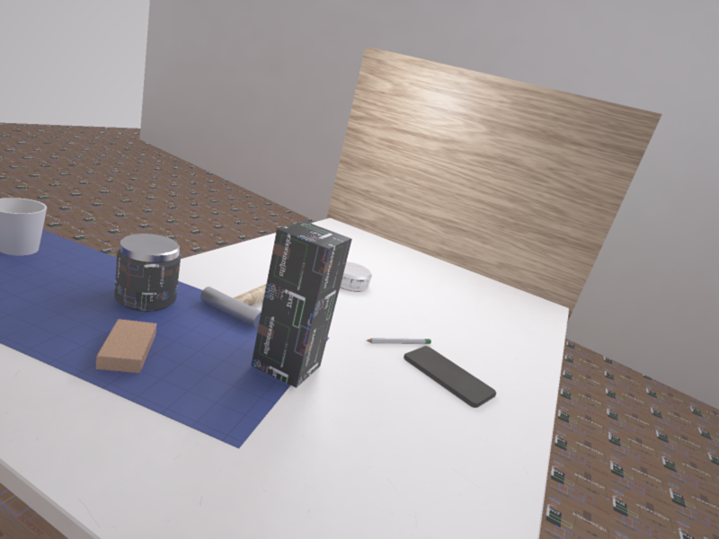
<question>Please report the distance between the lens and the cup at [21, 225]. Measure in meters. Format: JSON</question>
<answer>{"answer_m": 0.758}</answer>
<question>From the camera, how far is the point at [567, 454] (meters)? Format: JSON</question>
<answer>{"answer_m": 1.853}</answer>
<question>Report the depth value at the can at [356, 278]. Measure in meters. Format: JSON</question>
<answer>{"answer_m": 0.965}</answer>
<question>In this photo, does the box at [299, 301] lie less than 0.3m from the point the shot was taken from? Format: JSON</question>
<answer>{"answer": false}</answer>
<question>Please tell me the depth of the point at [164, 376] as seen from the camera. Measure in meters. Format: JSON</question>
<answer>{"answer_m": 0.592}</answer>
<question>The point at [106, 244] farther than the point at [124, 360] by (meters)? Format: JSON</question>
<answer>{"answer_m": 2.004}</answer>
